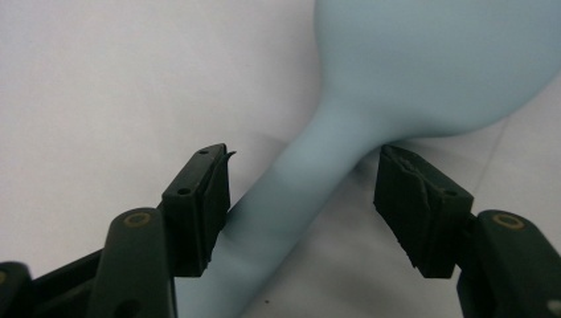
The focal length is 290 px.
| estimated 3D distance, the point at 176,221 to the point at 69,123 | 10.2 cm. |
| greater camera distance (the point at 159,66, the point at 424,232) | The point at 159,66. |
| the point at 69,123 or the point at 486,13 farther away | The point at 69,123. |
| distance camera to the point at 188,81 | 12.5 cm. |
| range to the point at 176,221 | 7.0 cm. |
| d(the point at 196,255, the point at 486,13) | 10.3 cm. |
